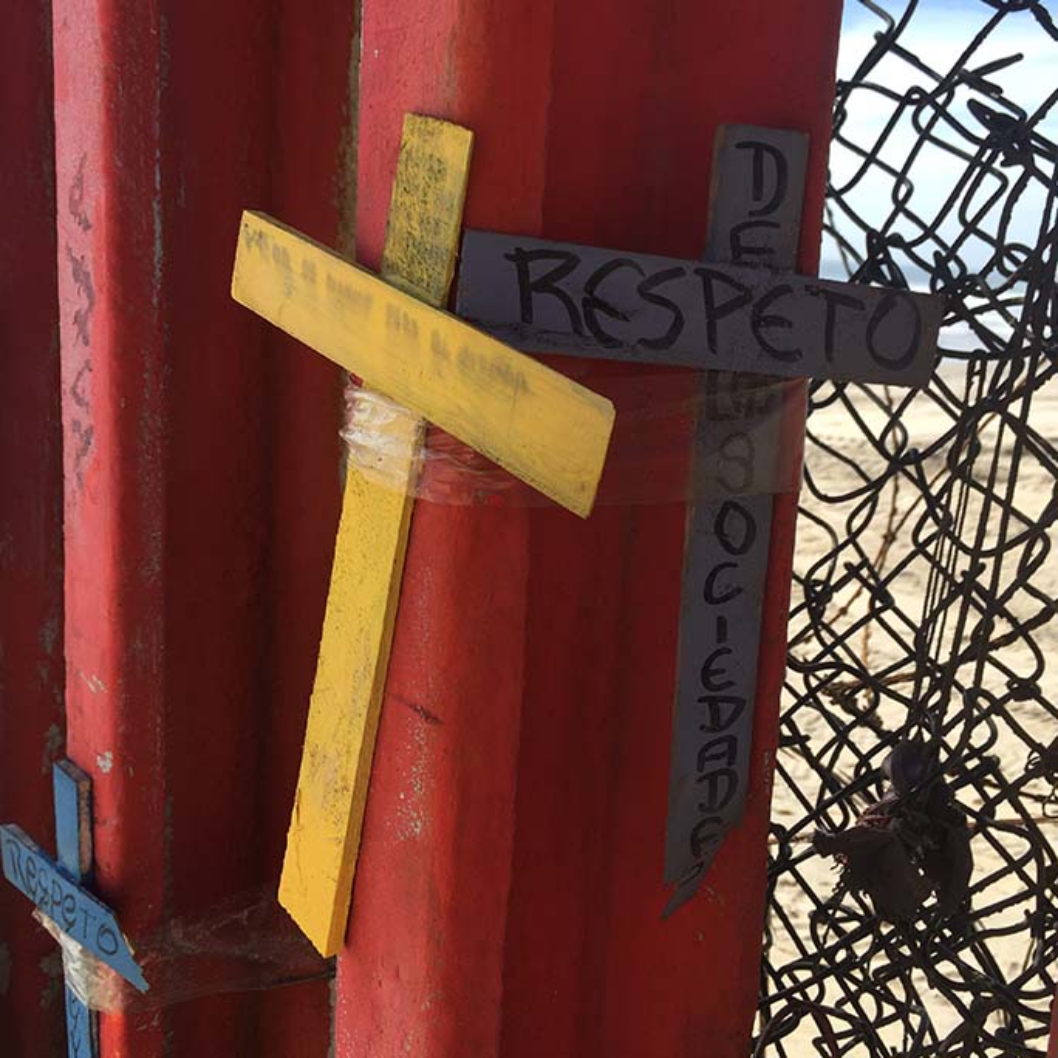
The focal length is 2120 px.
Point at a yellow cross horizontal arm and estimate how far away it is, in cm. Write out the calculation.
Position in the image: (427, 361)
Opposite edges: (238, 246), (600, 466)
Size in the image = √((600 − 238)² + (466 − 246)²) = 424 px
Real size ≈ 22.8 cm
Depth = focal length × real size / size in the image = 2120 × 22.8 / 424 = 114.0 cm
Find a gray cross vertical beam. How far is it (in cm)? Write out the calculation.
Position in the image: (727, 522)
Opposite edges: (672, 911), (764, 132)
Size in the image = √((764 − 672)² + (911 − 132)²) = 784 px
Real size ≈ 45.1 cm
Depth = focal length × real size / size in the image = 2120 × 45.1 / 784 = 122.0 cm
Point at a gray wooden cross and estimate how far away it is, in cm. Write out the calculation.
Position in the image: (729, 429)
Opposite edges: (698, 887), (723, 132)
Size in the image = √((723 − 698)² + (887 − 132)²) = 755 px
Real size ≈ 41.5 cm
Depth = focal length × real size / size in the image = 2120 × 41.5 / 755 = 116.5 cm
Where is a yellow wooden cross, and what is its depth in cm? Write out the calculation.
Position in the image: (375, 511)
Opposite edges: (331, 950), (443, 127)
Size in the image = √((443 − 331)² + (950 − 127)²) = 831 px
Real size ≈ 46.9 cm
Depth = focal length × real size / size in the image = 2120 × 46.9 / 831 = 119.6 cm
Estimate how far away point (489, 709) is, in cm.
120.3
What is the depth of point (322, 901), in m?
1.30
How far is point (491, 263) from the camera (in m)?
1.13
